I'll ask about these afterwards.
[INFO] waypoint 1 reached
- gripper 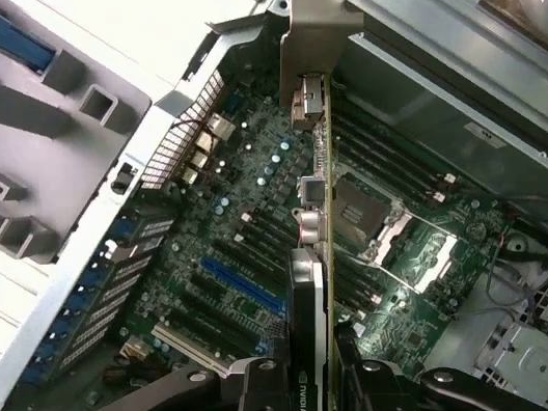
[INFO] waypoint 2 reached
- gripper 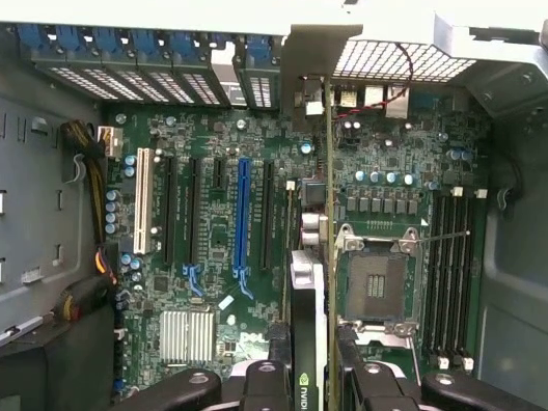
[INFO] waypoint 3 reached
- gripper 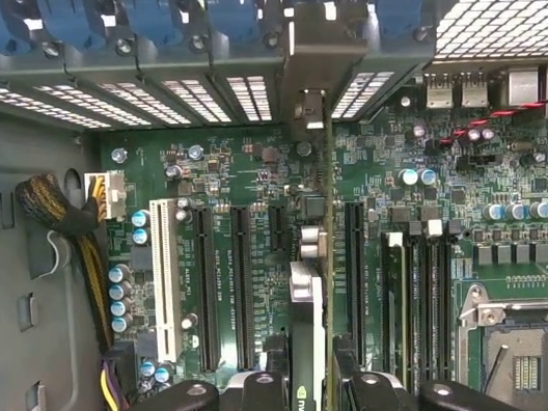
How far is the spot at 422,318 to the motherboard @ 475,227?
5.8 cm
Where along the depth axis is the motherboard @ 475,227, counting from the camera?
22.0 cm
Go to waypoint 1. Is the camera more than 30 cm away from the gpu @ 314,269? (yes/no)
no
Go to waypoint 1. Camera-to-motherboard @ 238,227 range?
38.6 cm
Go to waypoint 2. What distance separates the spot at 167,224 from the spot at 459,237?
24.6 cm
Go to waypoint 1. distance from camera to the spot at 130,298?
41.1 cm
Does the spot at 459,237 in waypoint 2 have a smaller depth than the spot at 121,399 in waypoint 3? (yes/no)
no
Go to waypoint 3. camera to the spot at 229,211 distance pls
22.2 cm
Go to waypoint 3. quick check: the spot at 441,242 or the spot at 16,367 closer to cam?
the spot at 16,367
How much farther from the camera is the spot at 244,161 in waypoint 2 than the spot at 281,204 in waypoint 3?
11.5 cm
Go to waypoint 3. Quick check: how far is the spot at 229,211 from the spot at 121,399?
10.5 cm
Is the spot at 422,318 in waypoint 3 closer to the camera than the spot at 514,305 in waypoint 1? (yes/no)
yes
